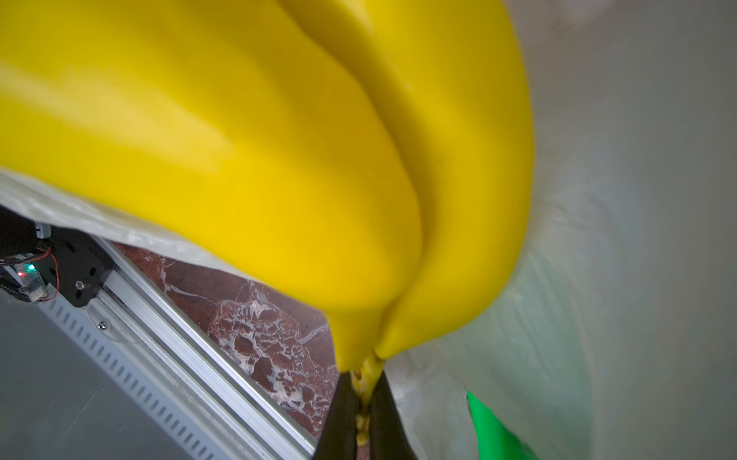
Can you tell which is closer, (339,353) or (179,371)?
(339,353)

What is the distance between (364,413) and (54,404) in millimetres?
493

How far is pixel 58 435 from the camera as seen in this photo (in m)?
0.336

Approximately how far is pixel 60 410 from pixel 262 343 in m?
0.302

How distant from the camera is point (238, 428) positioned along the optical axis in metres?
0.299

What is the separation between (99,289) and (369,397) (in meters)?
0.373

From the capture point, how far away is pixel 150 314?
29.3 centimetres

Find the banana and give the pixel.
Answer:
(239, 159)

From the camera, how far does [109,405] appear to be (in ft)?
1.043

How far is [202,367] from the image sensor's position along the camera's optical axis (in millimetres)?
293

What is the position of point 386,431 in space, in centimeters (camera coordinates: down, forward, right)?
(4.7, 6.5, 0.7)

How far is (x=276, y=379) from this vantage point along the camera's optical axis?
0.926 feet

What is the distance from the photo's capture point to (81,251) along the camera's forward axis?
0.281 m

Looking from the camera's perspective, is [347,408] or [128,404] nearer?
[347,408]

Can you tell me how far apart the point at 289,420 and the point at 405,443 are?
285mm

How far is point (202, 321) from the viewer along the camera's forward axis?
0.285 m

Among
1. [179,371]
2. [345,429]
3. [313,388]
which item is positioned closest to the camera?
[345,429]

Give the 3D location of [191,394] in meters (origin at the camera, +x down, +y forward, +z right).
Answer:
(0.177, 0.300, -0.196)
